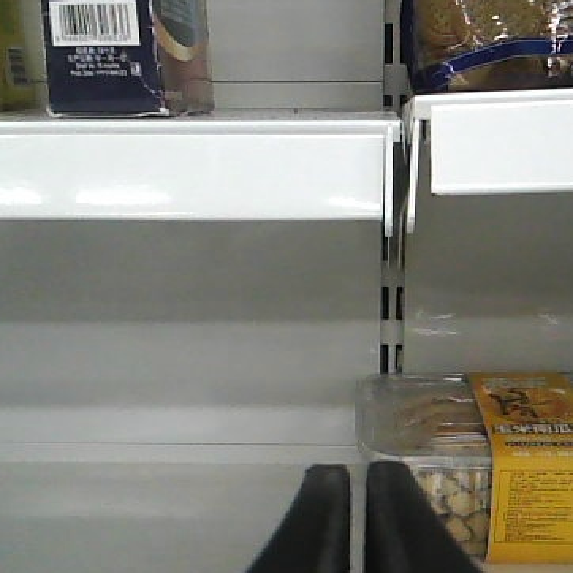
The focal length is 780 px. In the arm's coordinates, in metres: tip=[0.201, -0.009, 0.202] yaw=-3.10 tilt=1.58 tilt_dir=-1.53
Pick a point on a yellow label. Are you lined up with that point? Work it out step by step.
Yellow label: at (550, 447)
Going straight down, the gripper lands: below the picture
Gap right in the picture ≈ 0.126 m
Gap up in the picture ≈ 0.325 m
Picture right, in the arm's axes = (cos(yaw), sin(yaw)) = (cos(-3.10), sin(-3.10)) = (-0.999, -0.042)
Picture up, in the arm's axes = (-sin(yaw), cos(yaw)) = (0.042, -0.999)
Move = gap right · picture right + gap up · picture up = 0.126 · (-0.999, -0.042) + 0.325 · (0.042, -0.999) = (-0.112, -0.330) m
New position = tip + move = (0.201, -0.009) + (-0.112, -0.330) = (0.089, -0.339) m
Length of the move = √((-0.112)² + (-0.330)²) = 0.348 m
Lined up (within 0.02 m)? 0.348 ≥ 0.02, so no
